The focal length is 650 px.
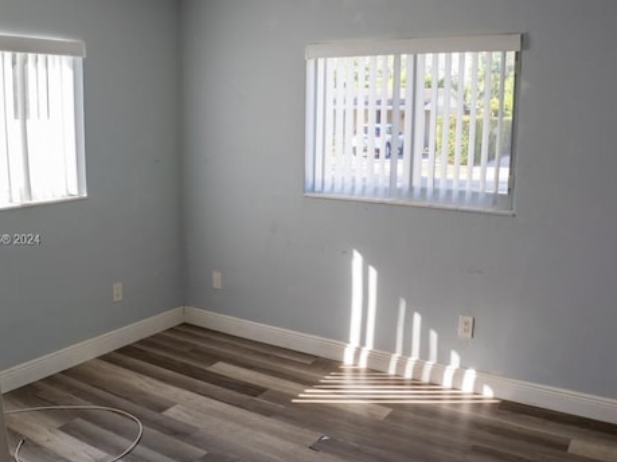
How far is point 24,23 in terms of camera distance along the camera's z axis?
341cm

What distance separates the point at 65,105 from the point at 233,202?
4.00 ft

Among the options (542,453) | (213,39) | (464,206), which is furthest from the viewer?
(213,39)

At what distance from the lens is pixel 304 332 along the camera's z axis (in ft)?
13.7

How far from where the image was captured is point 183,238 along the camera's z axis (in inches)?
182

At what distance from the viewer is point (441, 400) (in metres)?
3.51

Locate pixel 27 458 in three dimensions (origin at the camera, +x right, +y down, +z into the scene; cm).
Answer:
(-126, 102, 285)

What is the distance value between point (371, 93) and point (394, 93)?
0.47ft

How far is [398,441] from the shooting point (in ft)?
10.1

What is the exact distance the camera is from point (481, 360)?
140 inches

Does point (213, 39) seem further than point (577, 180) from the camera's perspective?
Yes

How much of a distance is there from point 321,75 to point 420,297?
4.71 feet

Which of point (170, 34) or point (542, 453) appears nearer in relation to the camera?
point (542, 453)

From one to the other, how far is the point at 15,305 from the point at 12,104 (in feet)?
3.58

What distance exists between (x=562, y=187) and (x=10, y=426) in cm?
298

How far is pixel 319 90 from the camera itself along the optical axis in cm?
391

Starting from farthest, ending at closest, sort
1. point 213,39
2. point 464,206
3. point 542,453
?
point 213,39
point 464,206
point 542,453

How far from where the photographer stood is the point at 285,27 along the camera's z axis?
13.0 feet

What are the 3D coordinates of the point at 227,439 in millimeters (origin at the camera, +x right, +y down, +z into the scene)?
(-384, 995, 3052)

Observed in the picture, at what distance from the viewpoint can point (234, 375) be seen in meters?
3.81

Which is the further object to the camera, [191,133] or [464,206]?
[191,133]

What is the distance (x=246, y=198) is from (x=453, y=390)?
1.77 metres

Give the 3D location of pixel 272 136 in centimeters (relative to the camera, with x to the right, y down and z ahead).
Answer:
(-23, -60, 410)
